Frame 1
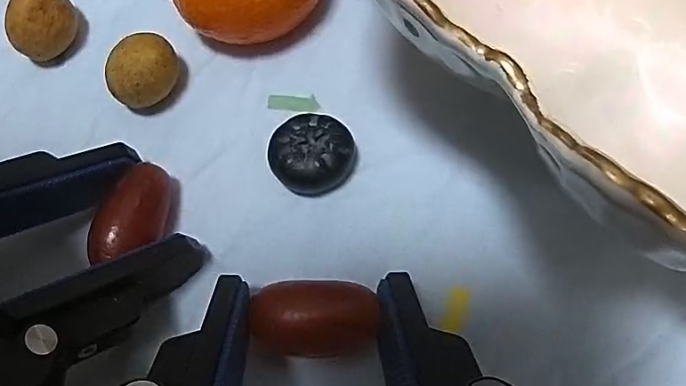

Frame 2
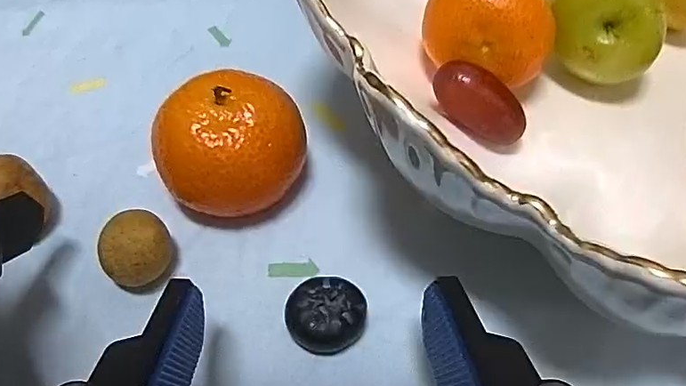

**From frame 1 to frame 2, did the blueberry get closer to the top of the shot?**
no

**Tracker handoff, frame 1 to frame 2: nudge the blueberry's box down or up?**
down

